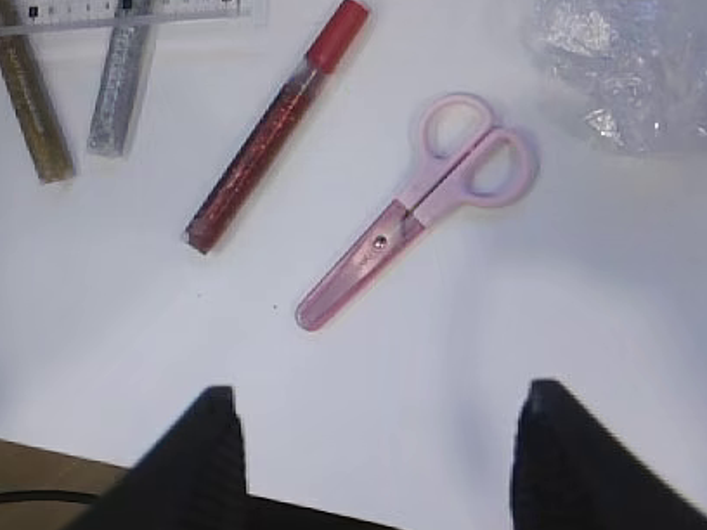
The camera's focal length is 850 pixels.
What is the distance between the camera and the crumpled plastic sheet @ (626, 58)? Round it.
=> 31 centimetres.
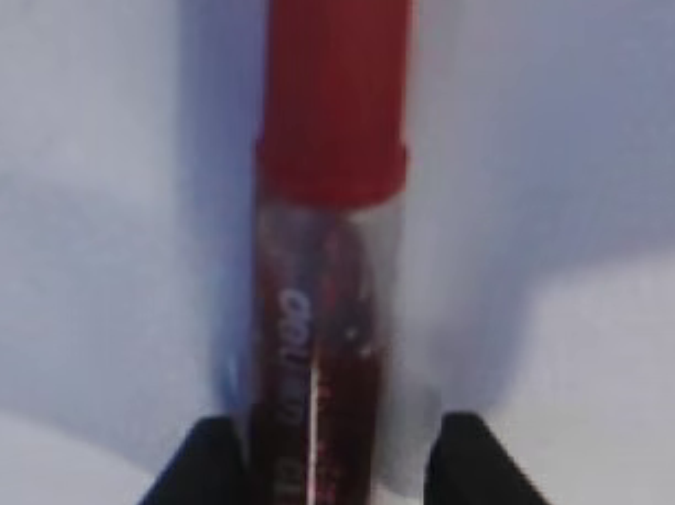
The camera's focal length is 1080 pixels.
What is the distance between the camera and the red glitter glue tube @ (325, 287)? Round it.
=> 10 centimetres.
